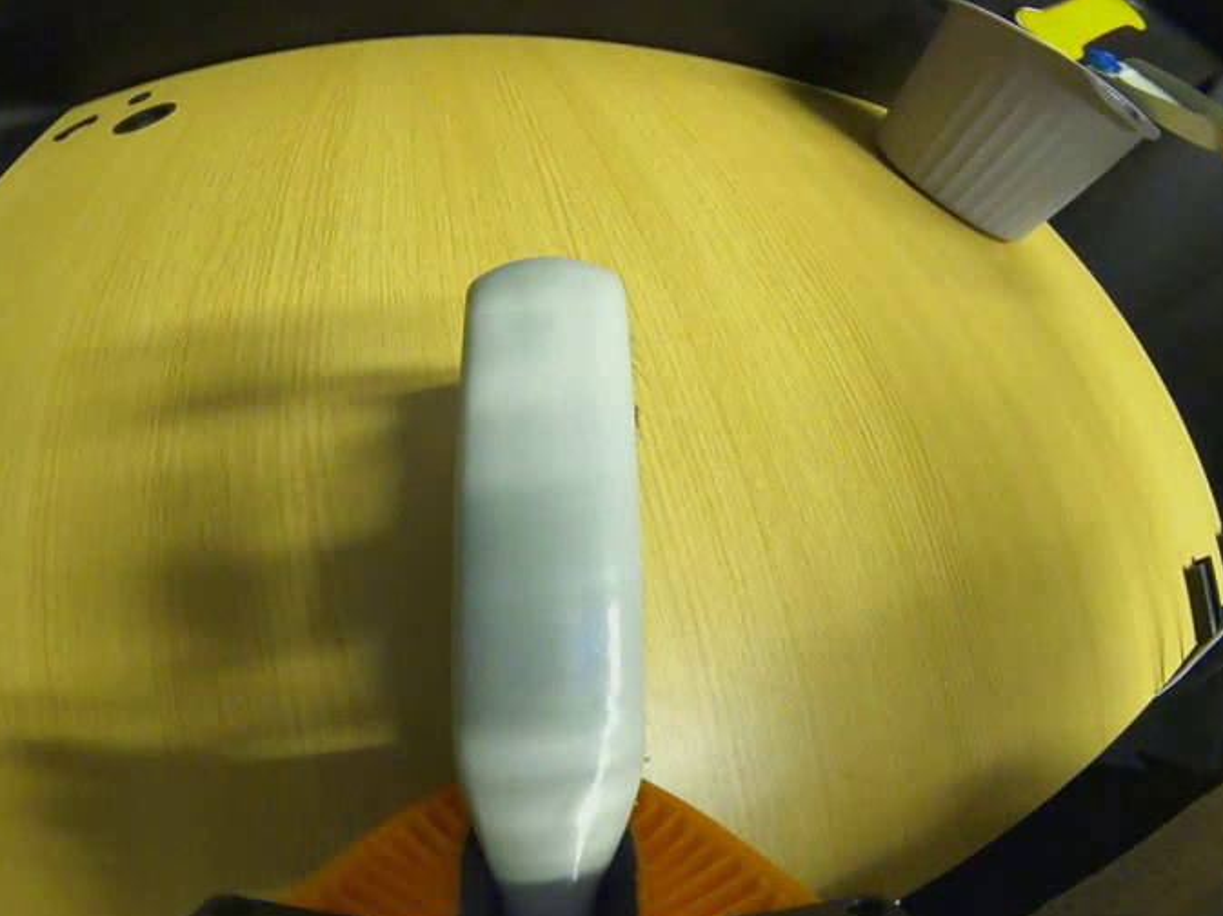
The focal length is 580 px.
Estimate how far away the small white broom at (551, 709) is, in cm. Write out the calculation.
Real size ≈ 3.3 cm
Endpoints: (455, 709), (644, 709)
Apparent size = 644 − 455 = 189 px
Distance from the camera = focal length × real size ÷ apparent size = 580 × 3.3 ÷ 189 = 10.1 cm
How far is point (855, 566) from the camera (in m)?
0.206
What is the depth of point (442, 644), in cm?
17.7
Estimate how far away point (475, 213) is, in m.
0.227
